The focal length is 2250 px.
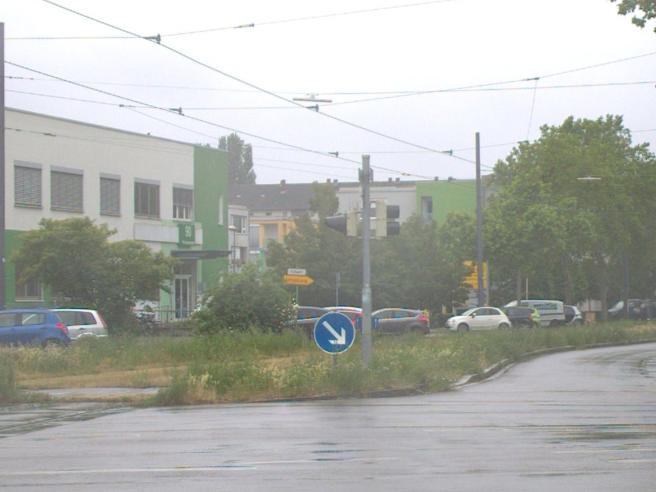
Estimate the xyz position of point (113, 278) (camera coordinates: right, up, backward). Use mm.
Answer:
(-7039, -1053, -74157)

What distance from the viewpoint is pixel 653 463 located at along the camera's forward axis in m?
19.0

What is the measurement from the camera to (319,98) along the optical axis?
3211 centimetres

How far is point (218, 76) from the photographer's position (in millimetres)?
32006

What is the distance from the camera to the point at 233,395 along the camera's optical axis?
30685mm

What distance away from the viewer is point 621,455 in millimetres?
19959

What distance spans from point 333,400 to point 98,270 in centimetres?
4376

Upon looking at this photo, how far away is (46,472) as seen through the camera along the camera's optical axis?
18490mm

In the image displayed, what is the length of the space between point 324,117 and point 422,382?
4114mm

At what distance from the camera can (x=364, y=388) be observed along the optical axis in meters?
31.6

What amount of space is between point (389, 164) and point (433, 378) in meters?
4.14

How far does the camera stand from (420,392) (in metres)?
32.3

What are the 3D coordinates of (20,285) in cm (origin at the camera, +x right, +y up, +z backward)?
(-1053, -135, -7733)

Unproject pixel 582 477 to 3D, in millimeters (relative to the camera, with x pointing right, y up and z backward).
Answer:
(2033, -1830, -17840)

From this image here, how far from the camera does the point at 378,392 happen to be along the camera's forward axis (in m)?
31.6
